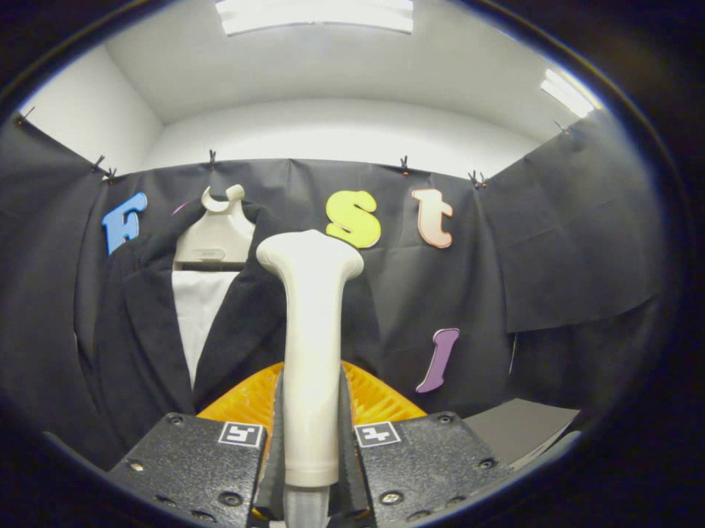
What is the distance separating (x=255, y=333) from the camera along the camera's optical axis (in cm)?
22.5

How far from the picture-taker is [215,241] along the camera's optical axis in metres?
0.28

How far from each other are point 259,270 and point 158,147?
208.5cm

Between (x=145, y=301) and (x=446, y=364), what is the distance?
37.43 inches

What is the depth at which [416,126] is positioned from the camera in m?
1.23

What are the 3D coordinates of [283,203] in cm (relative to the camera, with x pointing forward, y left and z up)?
(80.4, 23.7, 24.9)

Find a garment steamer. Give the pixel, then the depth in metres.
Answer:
(311, 345), 0.111 metres

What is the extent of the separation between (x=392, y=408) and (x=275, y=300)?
0.20 m

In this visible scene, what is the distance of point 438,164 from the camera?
108.3cm

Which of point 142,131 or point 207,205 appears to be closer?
point 207,205

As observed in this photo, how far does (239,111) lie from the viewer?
1.33 meters

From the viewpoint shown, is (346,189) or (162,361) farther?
(346,189)

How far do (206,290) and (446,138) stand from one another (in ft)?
4.99

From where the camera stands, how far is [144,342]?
0.19m

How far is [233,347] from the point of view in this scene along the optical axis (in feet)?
0.69

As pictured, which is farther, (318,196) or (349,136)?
(349,136)

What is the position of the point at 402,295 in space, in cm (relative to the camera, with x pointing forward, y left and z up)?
(78.1, -16.9, -11.9)

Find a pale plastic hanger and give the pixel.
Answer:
[217,230]

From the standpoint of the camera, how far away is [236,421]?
0.07 meters
